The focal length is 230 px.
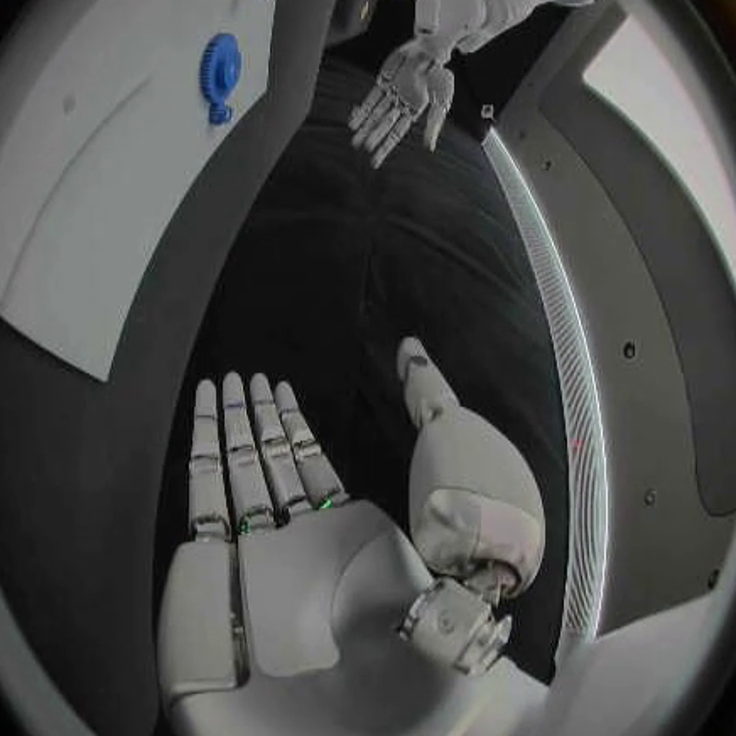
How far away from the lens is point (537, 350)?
1.032 meters

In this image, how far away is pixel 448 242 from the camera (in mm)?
1040

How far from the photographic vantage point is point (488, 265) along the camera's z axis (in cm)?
111.0

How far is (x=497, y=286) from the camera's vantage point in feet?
3.494
